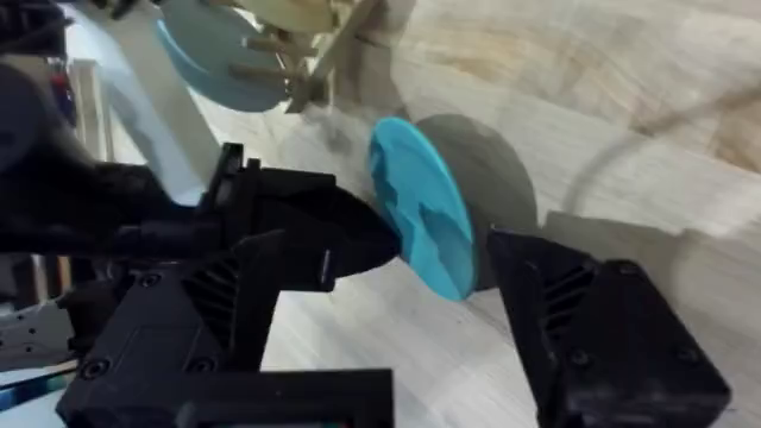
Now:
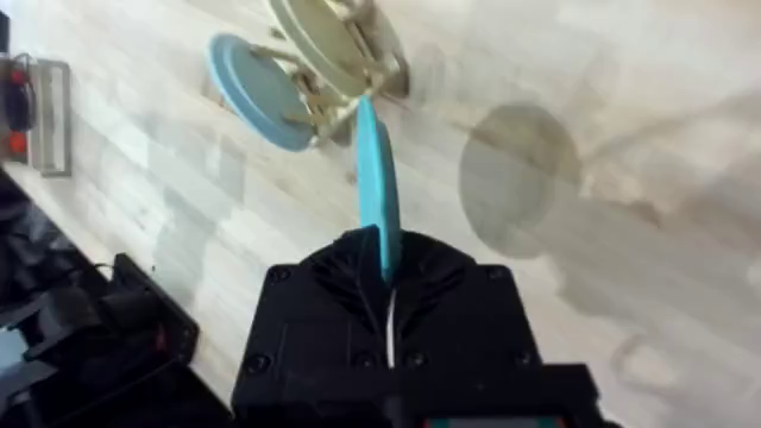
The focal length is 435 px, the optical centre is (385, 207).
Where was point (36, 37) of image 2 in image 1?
[80, 41]
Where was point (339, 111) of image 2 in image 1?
[309, 61]
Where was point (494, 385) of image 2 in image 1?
on the gripper
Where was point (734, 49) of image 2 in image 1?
out of view
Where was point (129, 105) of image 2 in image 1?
hidden
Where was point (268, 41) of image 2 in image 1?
out of view
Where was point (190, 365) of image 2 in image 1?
hidden
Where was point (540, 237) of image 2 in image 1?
[557, 199]
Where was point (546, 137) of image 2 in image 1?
[555, 52]
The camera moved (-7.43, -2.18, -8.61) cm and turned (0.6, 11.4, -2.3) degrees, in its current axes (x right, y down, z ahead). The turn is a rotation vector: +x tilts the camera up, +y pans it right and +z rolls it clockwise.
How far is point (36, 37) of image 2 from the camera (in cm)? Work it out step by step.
Same point in image 1: (80, 41)
Lens distortion: small
Without the rotation = (80, 41) rotated by (-0.6, -11.4, 2.3) degrees = (-62, 0)
Disparity in x = -62 − 36 = -98 px
Pixels from centre = -62 − 385 = -447 px
Depth = (focal length × move right − pixels from centre × move ahead) / disparity = (435 × (-7.43) − (-447) × (-8.61)) / (-98) = (-3232.05 − 3848.67) / (-98) = -7080.72 / (-98) = 72.3 cm
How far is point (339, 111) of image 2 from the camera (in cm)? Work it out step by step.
Same point in image 1: (309, 61)
Lens distortion: small
Without the rotation = (309, 61) rotated by (-0.6, -11.4, 2.3) degrees = (222, 53)
Disparity in x = 222 − 339 = -117 px
Pixels from centre = 222 − 385 = -163 px
Depth = (focal length × move right − pixels from centre × move ahead) / disparity = (435 × (-7.43) − (-163) × (-8.61)) / (-117) = (-3232.05 − 1403.43) / (-117) = -4635.48 / (-117) = 39.6 cm
